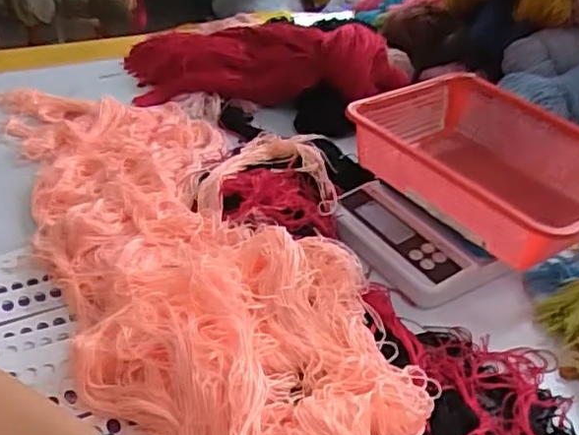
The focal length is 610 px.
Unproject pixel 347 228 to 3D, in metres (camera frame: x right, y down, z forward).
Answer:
(0.056, 0.012, 0.608)

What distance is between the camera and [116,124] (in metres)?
0.725

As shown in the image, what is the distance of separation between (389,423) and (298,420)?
0.199 feet

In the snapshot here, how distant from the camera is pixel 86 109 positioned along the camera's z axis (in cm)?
75.2

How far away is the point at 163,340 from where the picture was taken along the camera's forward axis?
0.428m

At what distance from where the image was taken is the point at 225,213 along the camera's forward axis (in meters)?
0.558

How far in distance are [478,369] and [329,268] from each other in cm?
14.1

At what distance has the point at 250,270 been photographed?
0.482m

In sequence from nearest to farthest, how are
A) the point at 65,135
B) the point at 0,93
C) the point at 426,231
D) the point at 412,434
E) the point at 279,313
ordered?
1. the point at 412,434
2. the point at 279,313
3. the point at 426,231
4. the point at 65,135
5. the point at 0,93

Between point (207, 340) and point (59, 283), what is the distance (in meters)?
0.165

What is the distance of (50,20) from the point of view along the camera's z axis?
6.380ft

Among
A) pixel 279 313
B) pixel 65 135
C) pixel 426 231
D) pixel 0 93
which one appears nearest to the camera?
pixel 279 313

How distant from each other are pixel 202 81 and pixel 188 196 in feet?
0.948

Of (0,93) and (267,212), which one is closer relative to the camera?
(267,212)

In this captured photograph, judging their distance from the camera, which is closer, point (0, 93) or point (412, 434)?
point (412, 434)

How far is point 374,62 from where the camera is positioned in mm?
803

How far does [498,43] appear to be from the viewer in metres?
0.851

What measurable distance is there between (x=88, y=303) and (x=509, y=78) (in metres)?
0.550

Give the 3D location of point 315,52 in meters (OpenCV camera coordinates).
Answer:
(0.031, -0.206, 0.780)

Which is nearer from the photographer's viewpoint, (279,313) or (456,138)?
(279,313)

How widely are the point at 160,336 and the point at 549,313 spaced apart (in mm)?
348

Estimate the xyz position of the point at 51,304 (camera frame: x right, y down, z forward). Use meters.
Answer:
(-0.206, 0.075, 0.506)

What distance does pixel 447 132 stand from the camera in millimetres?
724
